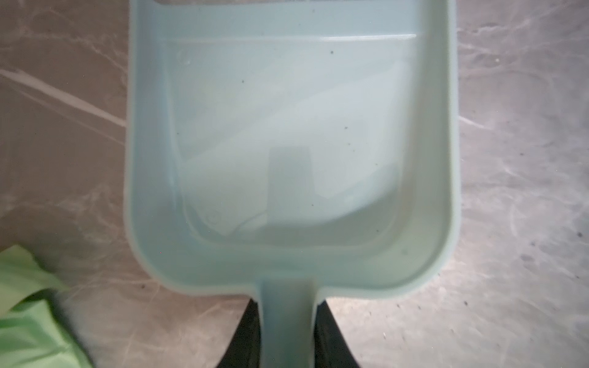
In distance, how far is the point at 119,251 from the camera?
110 mm

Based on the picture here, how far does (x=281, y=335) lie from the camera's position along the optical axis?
0.071m

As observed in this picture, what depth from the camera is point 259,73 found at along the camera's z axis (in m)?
0.093

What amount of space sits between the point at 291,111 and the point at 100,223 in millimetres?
114

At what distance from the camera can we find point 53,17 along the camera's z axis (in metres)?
0.103

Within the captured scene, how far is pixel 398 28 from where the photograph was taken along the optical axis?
92 mm

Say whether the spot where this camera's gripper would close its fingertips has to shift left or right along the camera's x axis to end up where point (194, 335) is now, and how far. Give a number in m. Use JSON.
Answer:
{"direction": "left", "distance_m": 0.050}

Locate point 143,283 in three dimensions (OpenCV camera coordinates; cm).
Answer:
(-7.7, 5.2, 11.1)

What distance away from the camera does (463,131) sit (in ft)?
0.343

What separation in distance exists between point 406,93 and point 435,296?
99 millimetres

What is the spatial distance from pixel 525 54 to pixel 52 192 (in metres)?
0.250

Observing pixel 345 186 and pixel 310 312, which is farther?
pixel 345 186

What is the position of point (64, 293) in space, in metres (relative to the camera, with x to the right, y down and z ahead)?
(-0.121, 0.057, 0.112)

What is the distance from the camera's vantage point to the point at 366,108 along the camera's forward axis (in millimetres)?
94

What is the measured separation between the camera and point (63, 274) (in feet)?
0.366

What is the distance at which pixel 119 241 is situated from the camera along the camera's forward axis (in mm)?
110

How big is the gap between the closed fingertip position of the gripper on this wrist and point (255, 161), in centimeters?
6.1

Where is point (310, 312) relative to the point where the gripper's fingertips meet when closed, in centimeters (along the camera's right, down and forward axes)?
(0.9, -0.9, -2.4)

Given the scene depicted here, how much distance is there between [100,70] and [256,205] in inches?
4.02

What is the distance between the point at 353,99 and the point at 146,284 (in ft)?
0.452

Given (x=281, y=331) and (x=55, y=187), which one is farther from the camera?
(x=55, y=187)

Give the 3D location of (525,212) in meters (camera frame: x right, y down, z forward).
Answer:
(0.124, 0.015, 0.107)

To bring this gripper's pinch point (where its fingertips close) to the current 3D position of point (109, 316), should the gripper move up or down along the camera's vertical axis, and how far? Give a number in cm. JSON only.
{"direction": "down", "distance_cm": 1.9}

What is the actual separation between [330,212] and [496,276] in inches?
3.84

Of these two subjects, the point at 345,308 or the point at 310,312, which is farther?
the point at 345,308
